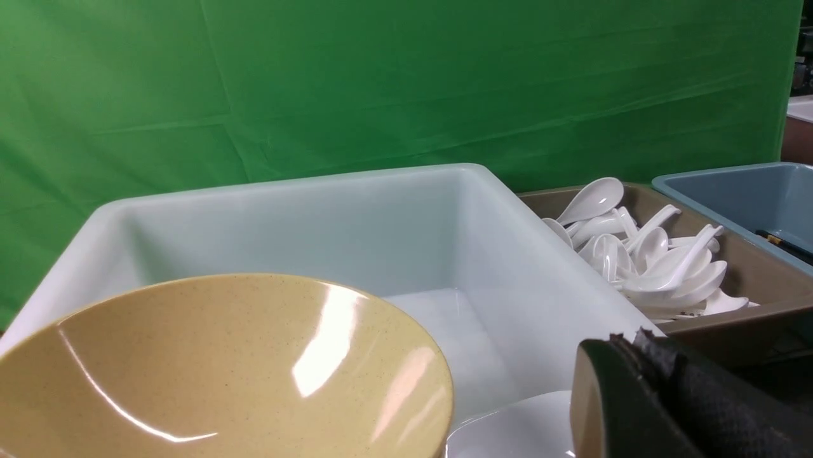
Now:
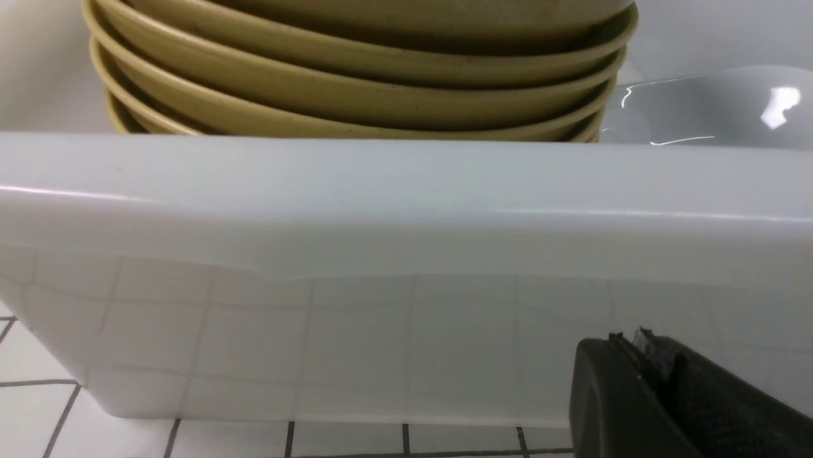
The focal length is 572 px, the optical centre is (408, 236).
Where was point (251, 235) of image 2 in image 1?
out of view
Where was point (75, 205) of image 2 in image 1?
out of view
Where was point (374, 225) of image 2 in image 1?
out of view
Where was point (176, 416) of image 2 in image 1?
out of view
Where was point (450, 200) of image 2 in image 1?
out of view
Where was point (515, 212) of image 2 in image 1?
out of view
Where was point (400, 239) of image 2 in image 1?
out of view
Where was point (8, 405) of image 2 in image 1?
out of view
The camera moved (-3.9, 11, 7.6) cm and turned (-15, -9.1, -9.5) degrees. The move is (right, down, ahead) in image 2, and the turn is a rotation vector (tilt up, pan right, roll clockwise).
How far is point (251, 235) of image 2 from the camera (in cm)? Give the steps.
Same point in image 1: out of view, so can't triangulate
Depth by eye ≈ 12.4 cm
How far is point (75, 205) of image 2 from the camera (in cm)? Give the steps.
Same point in image 1: out of view, so can't triangulate
Depth by eye ≈ 12.3 cm
